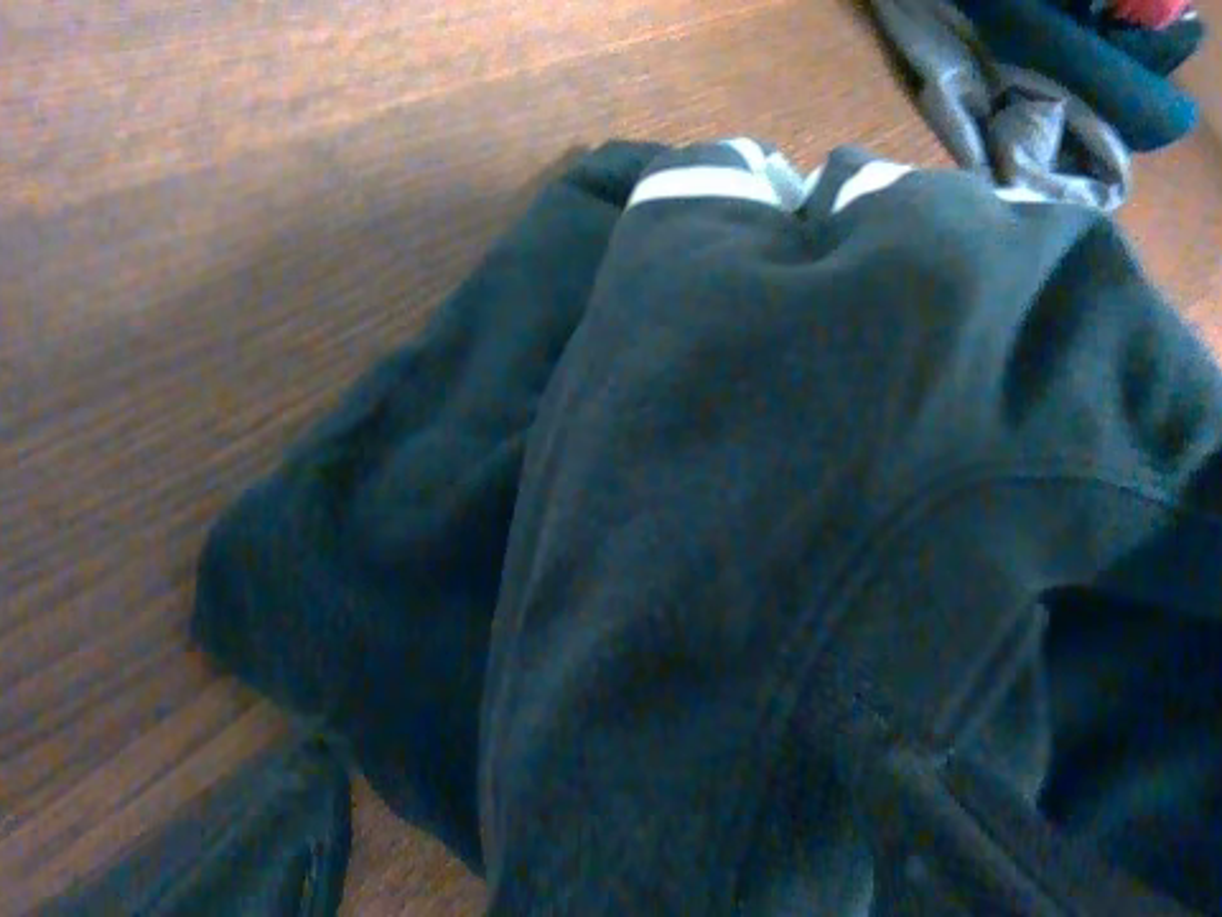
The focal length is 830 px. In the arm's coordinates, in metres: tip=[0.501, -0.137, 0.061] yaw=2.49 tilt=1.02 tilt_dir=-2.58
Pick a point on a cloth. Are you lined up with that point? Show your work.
Cloth: pixel (803, 467)
Where the gripper would land, going straight down: (445, 787)
Error right in the image ≈ 0.029 m
Error up in the image ≈ 0.041 m
Image right, in the arm's axes = (cos(yaw), sin(yaw)) = (cos(2.49), sin(2.49)) = (-0.795, 0.606)
Image up, in the arm's axes = (-sin(yaw), cos(yaw)) = (-0.606, -0.795)
Move = error right × image right + error up × image up = 0.029 × (-0.795, 0.606) + 0.041 × (-0.606, -0.795) = (-0.048, -0.015) m
Target = tip + move = (0.501, -0.137) + (-0.048, -0.015) = (0.453, -0.152) m
Distance to move = √((-0.048)² + (-0.015)²) = 0.050 m
Lined up (within 0.02 m)? 0.050 ≥ 0.02, so no
